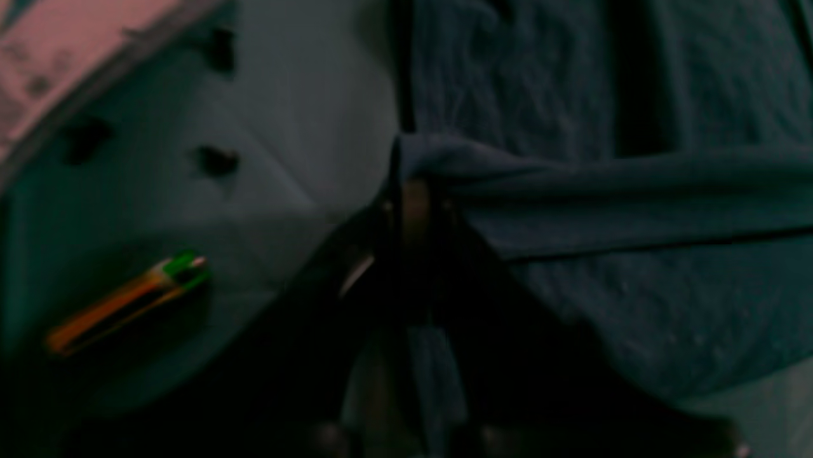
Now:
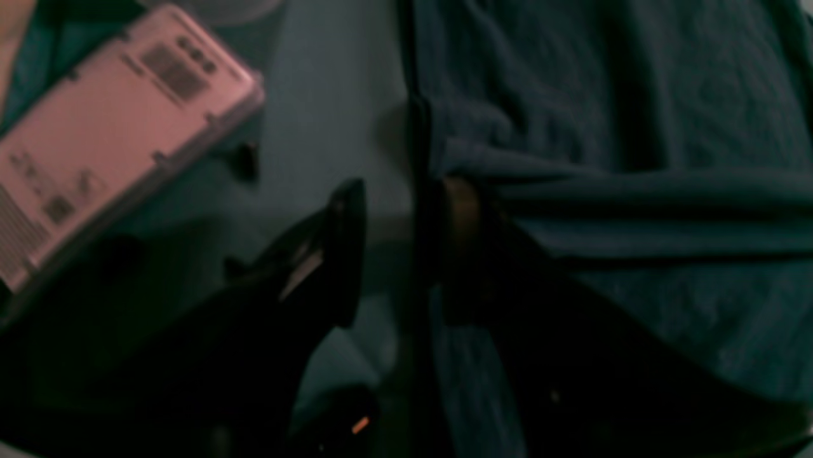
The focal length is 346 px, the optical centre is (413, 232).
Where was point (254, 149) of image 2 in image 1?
[229, 36]
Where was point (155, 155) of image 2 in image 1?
[124, 30]
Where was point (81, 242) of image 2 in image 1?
[53, 120]
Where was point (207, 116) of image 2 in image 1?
out of view
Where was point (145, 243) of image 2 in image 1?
[121, 130]
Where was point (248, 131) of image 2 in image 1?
[223, 19]
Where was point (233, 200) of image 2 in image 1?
[209, 89]
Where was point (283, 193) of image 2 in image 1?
[261, 83]
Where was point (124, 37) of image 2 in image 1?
out of view
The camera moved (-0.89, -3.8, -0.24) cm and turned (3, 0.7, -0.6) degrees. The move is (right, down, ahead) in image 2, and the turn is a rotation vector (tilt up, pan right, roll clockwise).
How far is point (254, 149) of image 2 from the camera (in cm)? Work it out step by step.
In image 1: (229, 36)
Lens distortion: small
With the camera's turn undone = (229, 36) rotated by (-3, -0.7, 0.6) degrees = (231, 56)
Disparity in y = 56 - 149 = -93 px
Pixels from centre = 56 - 232 = -176 px
Depth = (focal length * move down - pixels from centre * move ahead) / disparity = (346 * (-3.8) - (-176) * (-0.24)) / (-93) = (-1314.8 - 42.24) / (-93) = -1357.04 / (-93) = 14.6 cm
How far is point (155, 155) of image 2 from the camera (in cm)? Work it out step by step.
In image 1: (124, 30)
Lens distortion: small
With the camera's turn undone = (124, 30) rotated by (-3, -0.7, 0.6) degrees = (127, 49)
Disparity in y = 49 - 155 = -106 px
Pixels from centre = 49 - 232 = -183 px
Depth = (focal length * move down - pixels from centre * move ahead) / disparity = (346 * (-3.8) - (-183) * (-0.24)) / (-106) = (-1314.8 - 43.92) / (-106) = -1358.72 / (-106) = 12.8 cm
